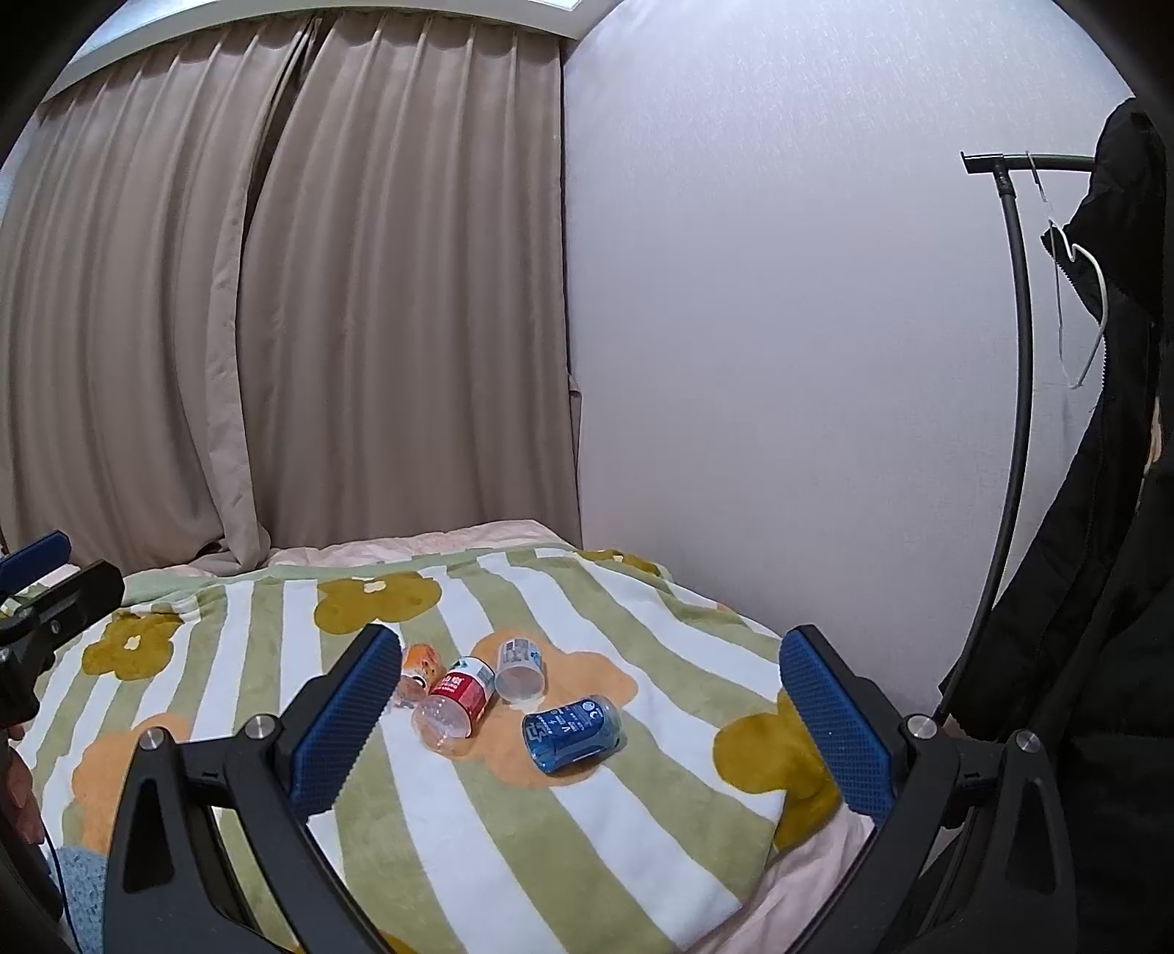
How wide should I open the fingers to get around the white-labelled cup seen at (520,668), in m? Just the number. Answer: 0.057
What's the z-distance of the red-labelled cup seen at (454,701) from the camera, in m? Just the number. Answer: 0.423
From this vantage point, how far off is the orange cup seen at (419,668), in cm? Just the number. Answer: 48.6
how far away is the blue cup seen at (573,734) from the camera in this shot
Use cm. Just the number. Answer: 37.5
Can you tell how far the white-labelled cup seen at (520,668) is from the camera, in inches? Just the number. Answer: 19.3
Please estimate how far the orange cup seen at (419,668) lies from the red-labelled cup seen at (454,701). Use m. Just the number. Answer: 0.090
